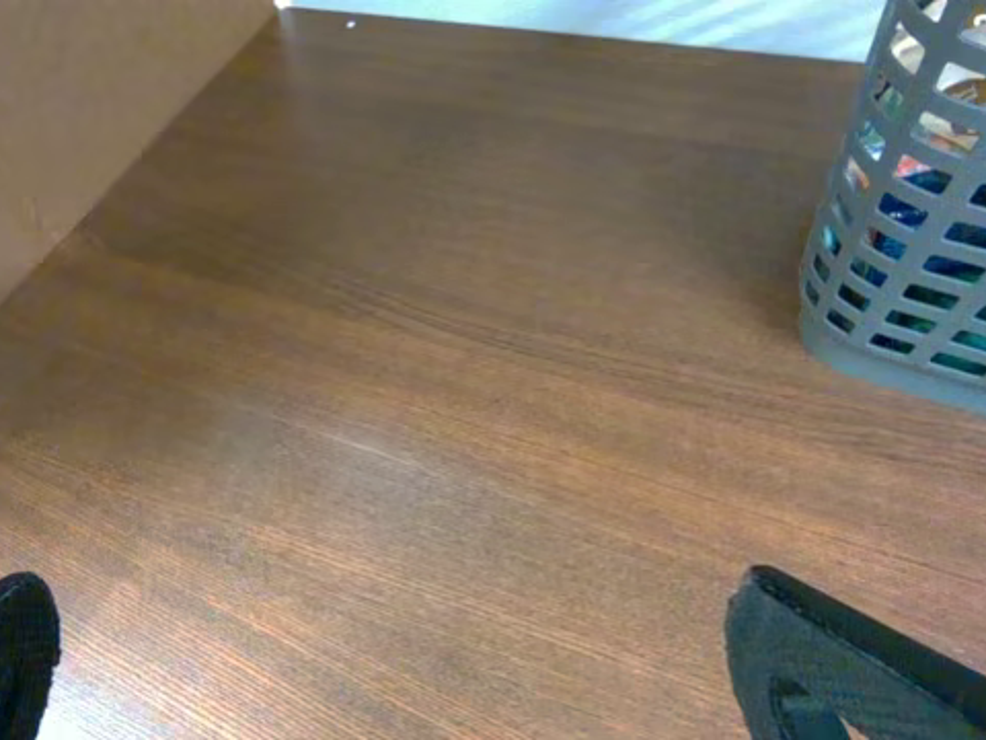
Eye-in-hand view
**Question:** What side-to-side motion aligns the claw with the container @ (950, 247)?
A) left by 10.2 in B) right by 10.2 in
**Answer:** B

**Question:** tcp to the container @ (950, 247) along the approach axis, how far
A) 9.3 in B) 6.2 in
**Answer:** A

